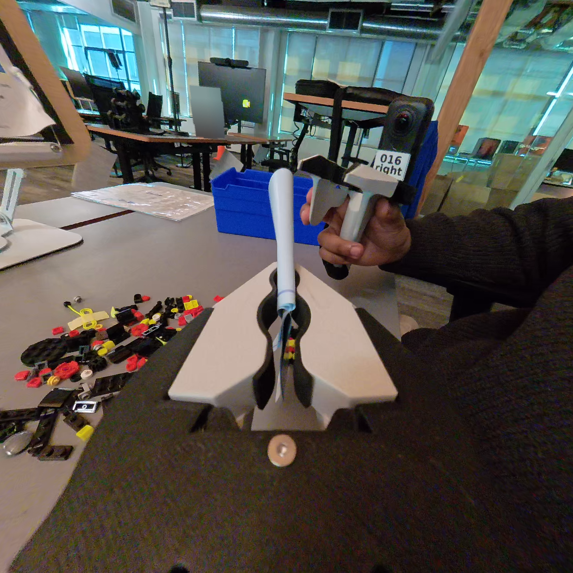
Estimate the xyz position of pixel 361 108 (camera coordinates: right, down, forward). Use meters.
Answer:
(0.435, -1.030, 1.393)

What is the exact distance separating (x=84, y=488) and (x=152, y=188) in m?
0.847

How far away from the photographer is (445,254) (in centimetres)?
34.9

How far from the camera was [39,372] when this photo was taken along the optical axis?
0.206 metres

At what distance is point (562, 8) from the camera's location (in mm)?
3424

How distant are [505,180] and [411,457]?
500.9cm

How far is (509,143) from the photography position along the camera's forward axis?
3.945 meters

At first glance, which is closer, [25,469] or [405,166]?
[25,469]

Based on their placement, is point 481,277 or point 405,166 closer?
point 405,166

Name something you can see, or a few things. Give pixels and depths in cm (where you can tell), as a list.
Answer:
- rolled pale-blue booklet (283, 229): 12.9 cm
- big dark monitor (232, 93)
- grey tabletop (155, 248): 42.1 cm

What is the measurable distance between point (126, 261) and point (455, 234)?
0.494 metres

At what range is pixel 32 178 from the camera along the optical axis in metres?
2.875

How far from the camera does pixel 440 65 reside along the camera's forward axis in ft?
15.438

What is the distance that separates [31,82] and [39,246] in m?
0.218

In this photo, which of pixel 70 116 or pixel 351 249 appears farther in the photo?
pixel 70 116

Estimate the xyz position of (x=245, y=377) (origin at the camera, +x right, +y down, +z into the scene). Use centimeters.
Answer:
(-1.2, 2.6, 6.9)

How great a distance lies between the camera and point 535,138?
320.0cm

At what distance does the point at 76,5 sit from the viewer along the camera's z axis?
4734 mm
